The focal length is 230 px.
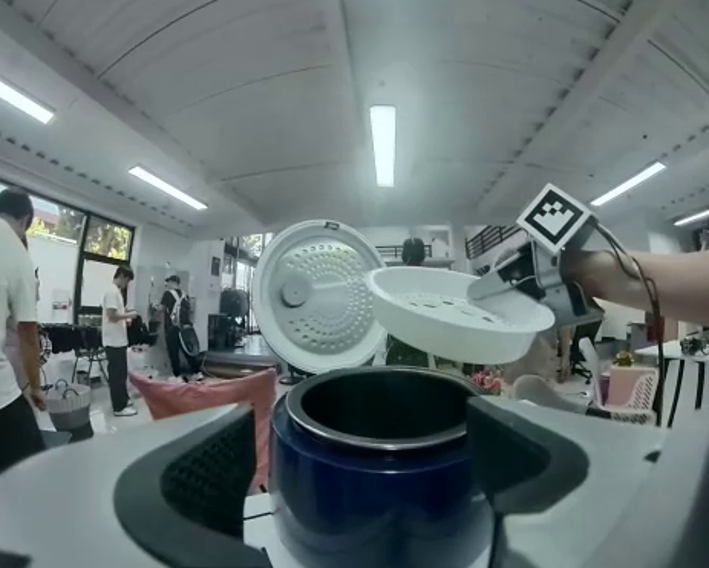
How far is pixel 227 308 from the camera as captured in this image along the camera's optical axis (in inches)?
196.10

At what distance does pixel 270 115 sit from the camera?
1.839m

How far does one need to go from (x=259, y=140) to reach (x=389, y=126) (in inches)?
56.43

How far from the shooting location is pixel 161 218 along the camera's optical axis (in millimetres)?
3477

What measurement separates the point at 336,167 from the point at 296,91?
3.959 ft

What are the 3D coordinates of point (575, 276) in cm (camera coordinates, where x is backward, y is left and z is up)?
(-20.7, -25.8, 1.2)

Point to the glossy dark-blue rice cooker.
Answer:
[374,495]

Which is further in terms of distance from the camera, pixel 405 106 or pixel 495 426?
pixel 405 106

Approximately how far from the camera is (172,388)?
70.7cm

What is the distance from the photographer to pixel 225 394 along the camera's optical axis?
0.778m

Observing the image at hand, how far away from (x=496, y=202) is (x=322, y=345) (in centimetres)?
393.2

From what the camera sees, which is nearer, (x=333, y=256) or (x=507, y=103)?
(x=333, y=256)

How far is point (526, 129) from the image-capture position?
1787 mm

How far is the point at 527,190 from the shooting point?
2.929 meters

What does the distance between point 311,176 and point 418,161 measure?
1.406 metres

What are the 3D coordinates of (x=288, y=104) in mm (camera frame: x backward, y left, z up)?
(-1737, 594, 1599)

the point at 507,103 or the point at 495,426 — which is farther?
the point at 507,103

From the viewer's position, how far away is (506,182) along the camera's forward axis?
268.5cm
